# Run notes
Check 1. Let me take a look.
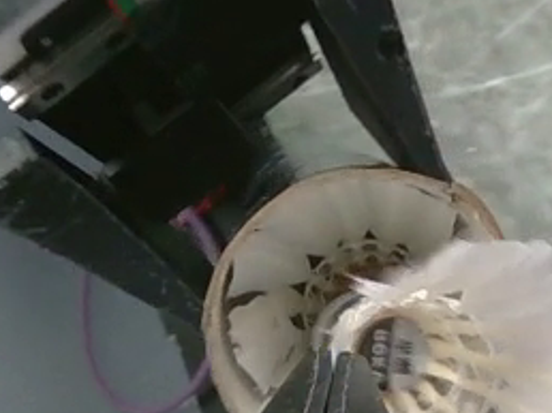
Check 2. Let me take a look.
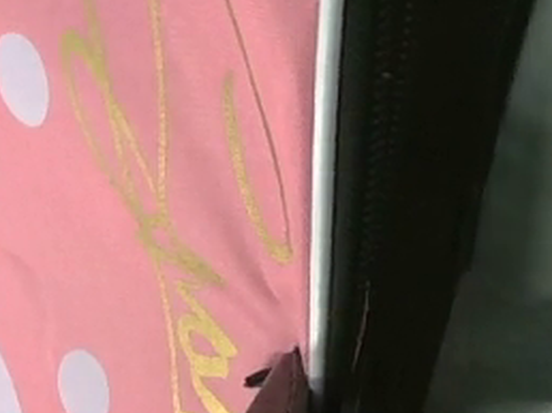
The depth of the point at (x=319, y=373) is 12.2 cm.
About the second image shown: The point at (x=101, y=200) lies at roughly 18.6 cm from the camera.
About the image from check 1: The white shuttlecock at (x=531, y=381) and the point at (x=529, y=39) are 43.4 cm apart.
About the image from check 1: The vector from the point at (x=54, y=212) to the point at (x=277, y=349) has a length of 6.7 cm.
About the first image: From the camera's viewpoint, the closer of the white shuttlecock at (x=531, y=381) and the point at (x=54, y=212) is the white shuttlecock at (x=531, y=381).
